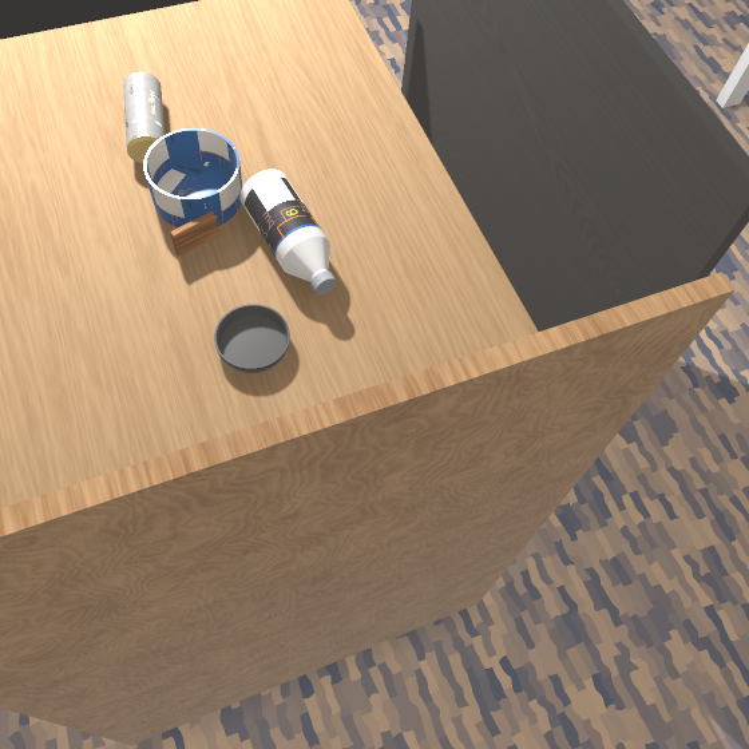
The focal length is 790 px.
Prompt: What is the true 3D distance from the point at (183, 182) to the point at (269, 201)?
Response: 0.162 metres

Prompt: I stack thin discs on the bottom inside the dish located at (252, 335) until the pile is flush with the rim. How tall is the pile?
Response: 0.019 metres

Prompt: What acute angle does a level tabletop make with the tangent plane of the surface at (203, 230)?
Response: 89 degrees

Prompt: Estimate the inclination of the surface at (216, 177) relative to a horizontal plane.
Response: 0 degrees

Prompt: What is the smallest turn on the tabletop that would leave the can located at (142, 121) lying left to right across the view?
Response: 79 degrees

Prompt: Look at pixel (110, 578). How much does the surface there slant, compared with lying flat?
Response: 90 degrees

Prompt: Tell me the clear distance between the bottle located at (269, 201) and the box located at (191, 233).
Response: 0.043 metres

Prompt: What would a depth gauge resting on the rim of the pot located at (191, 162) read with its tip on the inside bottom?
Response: 0.059 metres

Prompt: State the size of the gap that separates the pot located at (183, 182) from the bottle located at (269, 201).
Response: 0.008 metres

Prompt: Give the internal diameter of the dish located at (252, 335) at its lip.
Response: 0.088 metres

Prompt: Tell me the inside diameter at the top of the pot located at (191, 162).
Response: 0.117 metres

